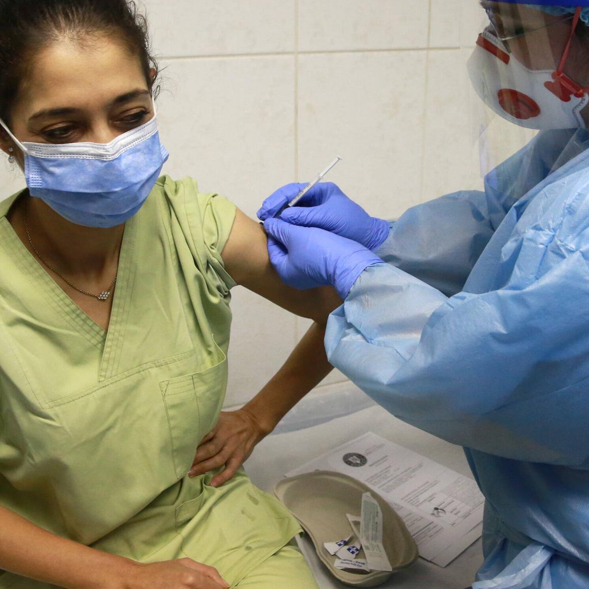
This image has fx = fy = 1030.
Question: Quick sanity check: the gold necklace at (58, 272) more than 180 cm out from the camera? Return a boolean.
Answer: False

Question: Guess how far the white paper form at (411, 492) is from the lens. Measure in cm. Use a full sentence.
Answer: The distance between the lens and the white paper form at (411, 492) is 127.8 cm.

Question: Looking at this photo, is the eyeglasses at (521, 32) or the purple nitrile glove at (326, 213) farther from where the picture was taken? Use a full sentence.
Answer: Between the eyeglasses at (521, 32) and the purple nitrile glove at (326, 213), the more distant from the lens is the purple nitrile glove.

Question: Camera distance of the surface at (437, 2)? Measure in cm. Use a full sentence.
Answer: In camera coordinates, the surface at (437, 2) has a depth of 139.6 cm.

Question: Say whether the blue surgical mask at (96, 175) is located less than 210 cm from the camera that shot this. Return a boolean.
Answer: True

